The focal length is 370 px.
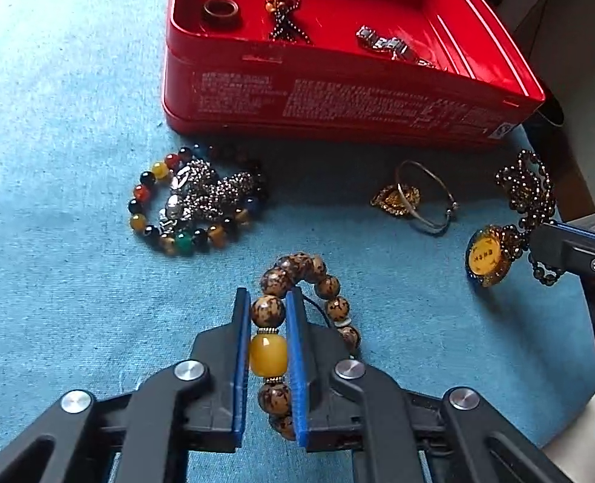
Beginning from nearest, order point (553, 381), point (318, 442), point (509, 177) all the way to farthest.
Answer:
point (318, 442), point (509, 177), point (553, 381)

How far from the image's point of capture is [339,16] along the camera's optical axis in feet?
0.885

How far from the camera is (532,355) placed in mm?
204

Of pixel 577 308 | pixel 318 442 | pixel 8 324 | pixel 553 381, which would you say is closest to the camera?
pixel 318 442

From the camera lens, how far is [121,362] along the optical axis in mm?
140

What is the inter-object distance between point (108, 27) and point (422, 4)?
306 mm

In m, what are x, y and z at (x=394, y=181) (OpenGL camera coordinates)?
(0.059, 0.035, -0.218)

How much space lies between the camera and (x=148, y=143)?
0.590ft

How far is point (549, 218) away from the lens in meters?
0.156

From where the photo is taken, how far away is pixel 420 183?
225 millimetres

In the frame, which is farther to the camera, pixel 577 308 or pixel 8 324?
pixel 577 308

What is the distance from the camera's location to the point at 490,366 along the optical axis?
0.630 feet

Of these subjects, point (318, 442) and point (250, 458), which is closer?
point (318, 442)

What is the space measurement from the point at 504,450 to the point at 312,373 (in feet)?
0.150

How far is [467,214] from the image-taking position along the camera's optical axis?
22.8 cm

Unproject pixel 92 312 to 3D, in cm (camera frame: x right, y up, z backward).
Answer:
(-8.9, -3.4, -14.4)

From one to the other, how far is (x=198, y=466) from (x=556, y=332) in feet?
0.806

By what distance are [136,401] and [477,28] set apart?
1.127ft

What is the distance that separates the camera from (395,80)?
17.1 cm

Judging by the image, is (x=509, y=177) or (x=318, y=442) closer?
(x=318, y=442)

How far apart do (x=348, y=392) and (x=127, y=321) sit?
0.111 metres

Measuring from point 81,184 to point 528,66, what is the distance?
11.95 inches

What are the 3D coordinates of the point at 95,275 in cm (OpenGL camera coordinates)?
(-9.1, -1.7, -15.0)
